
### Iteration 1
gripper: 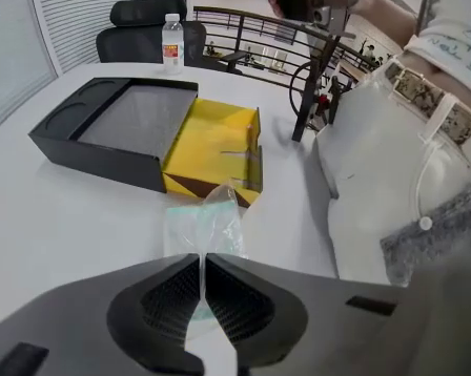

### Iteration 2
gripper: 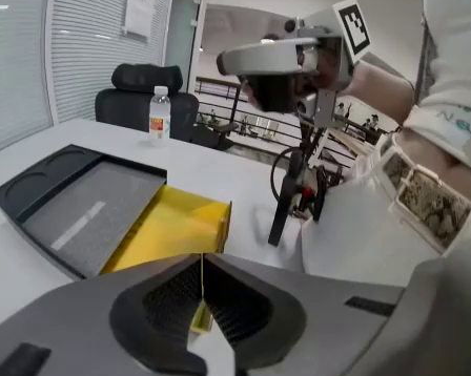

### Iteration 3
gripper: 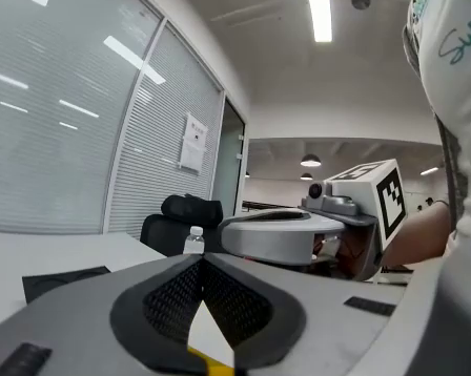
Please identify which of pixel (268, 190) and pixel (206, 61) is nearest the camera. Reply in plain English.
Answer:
Pretty sure it's pixel (206, 61).
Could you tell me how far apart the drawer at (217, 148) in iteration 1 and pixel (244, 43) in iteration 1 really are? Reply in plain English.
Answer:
Just about 3.267 m.
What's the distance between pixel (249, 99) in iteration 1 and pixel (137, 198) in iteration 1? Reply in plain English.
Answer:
Around 0.385 m.
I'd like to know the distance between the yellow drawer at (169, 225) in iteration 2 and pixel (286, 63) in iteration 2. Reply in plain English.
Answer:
0.282 m or so.
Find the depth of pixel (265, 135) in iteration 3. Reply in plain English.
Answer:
Roughly 2.731 m.
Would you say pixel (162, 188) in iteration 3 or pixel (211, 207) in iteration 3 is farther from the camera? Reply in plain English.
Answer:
Farther: pixel (162, 188) in iteration 3
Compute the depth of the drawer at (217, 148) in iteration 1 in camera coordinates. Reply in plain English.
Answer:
I'd say 0.282 m.
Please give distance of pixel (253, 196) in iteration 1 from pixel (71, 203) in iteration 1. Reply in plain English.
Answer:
Around 0.272 m.
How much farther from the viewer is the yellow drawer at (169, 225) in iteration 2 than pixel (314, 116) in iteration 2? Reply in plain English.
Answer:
I'd say 0.076 m.
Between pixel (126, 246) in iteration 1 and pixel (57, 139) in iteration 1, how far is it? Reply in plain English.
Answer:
Around 0.181 m, point to point.
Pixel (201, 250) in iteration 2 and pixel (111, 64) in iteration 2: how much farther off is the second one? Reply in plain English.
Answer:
0.399 m, approximately.
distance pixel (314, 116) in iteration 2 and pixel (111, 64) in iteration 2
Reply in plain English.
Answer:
Estimated: 1.203 m.
